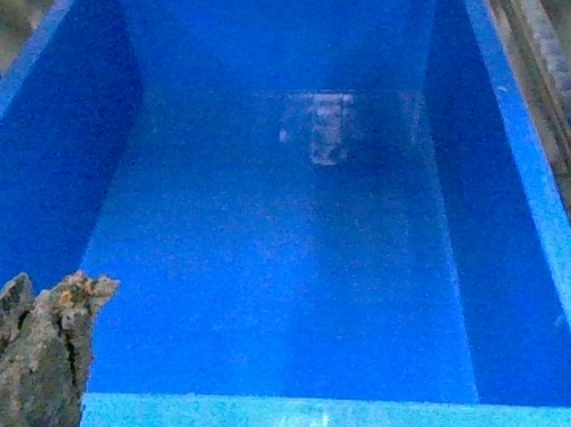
claw tip to the deep blue bin at (327,419) distance (centimetres) = 16.5
